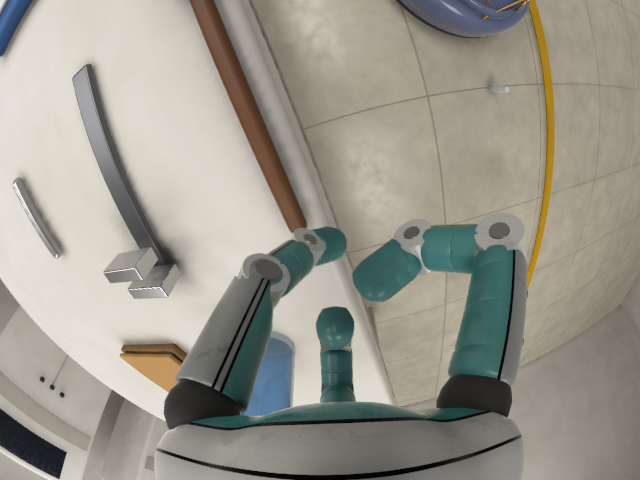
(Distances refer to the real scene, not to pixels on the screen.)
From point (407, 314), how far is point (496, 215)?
1542 millimetres

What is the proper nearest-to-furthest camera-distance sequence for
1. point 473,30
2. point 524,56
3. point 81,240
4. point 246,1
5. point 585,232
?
point 246,1
point 81,240
point 473,30
point 524,56
point 585,232

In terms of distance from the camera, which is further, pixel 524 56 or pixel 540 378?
pixel 540 378

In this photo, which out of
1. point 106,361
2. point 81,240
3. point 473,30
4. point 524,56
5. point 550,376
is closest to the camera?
point 81,240

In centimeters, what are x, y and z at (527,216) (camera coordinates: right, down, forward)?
(113.6, -12.9, 103.9)

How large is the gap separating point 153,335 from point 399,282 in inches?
14.65

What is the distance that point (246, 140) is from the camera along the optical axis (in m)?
0.15

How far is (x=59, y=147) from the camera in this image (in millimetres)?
139

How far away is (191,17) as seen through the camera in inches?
3.97

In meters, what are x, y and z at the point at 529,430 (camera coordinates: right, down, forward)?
(2.415, 2.196, 1.540)

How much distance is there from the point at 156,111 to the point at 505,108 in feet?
3.89

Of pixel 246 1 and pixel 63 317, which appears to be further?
pixel 63 317

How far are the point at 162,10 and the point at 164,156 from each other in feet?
0.37

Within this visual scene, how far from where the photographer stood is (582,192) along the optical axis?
919 mm

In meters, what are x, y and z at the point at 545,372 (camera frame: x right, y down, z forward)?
(2.905, 1.707, 1.961)

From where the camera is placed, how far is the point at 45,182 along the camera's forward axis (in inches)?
6.18

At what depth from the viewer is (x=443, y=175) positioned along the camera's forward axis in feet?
3.11

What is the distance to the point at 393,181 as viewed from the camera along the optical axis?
975mm

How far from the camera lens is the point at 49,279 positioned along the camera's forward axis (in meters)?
0.25

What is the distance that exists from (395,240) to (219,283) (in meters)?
0.19

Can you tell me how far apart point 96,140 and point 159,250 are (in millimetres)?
116

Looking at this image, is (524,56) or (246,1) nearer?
(246,1)

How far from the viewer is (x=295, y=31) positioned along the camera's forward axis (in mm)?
652
